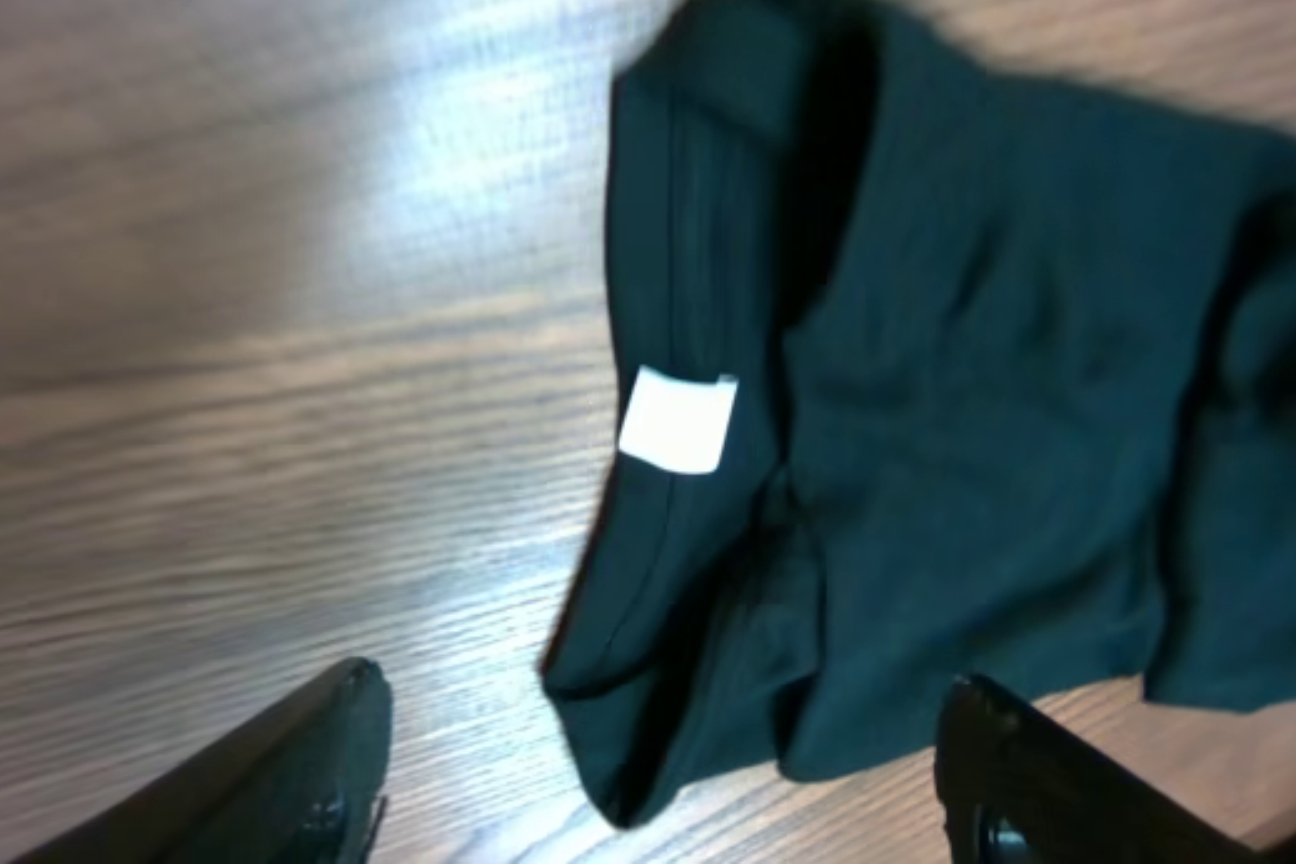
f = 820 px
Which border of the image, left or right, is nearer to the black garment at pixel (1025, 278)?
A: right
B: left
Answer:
A: right
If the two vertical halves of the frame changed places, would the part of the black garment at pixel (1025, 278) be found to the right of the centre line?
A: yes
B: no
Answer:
B: no
